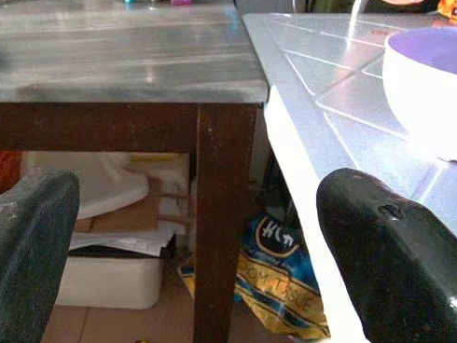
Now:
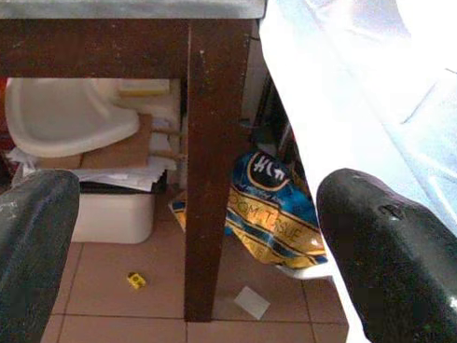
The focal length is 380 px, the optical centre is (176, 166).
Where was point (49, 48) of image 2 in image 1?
[69, 125]
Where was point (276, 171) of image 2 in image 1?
[285, 237]
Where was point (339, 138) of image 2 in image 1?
hidden
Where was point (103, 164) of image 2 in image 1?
[113, 228]
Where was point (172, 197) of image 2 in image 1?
[180, 261]
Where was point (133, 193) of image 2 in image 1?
[142, 257]
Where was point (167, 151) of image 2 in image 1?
[176, 215]
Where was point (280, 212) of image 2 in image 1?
[290, 280]
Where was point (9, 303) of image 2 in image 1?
on the gripper
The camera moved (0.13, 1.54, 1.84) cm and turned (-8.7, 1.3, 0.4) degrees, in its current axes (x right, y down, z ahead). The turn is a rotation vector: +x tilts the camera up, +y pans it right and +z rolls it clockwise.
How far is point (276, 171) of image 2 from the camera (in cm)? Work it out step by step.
In image 1: (285, 237)
Lens distortion: small
With the camera's turn undone = (285, 237) rotated by (8.7, -1.3, -0.4) degrees = (274, 178)
Parallax in y = 178 − 171 = 7 px, too small to triangulate
Depth ≈ 86.1 cm
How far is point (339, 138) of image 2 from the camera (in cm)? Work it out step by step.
In image 1: hidden, so can't triangulate
Depth ≈ 18.3 cm
